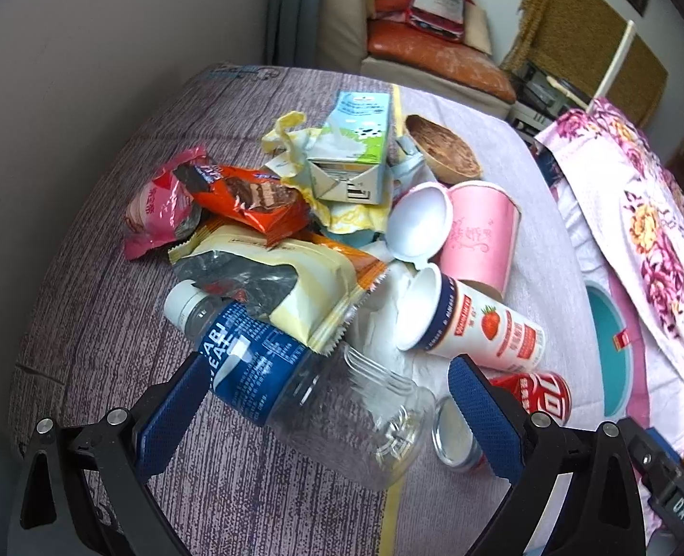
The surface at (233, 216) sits 150mm from the camera.
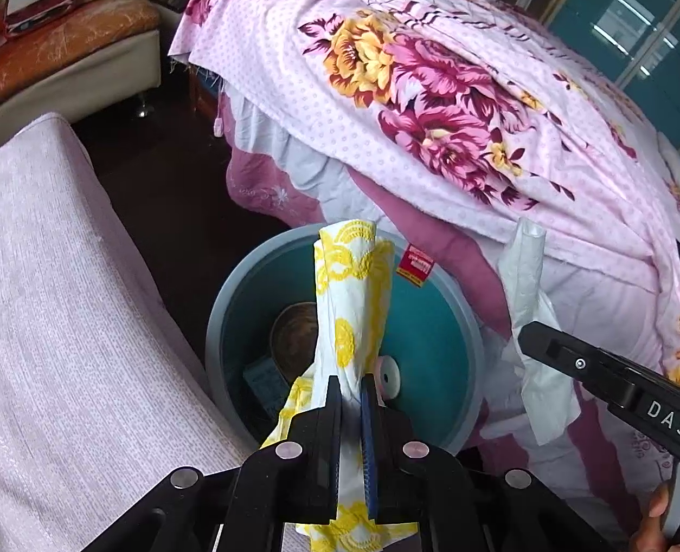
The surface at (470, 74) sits 285mm from the camera.
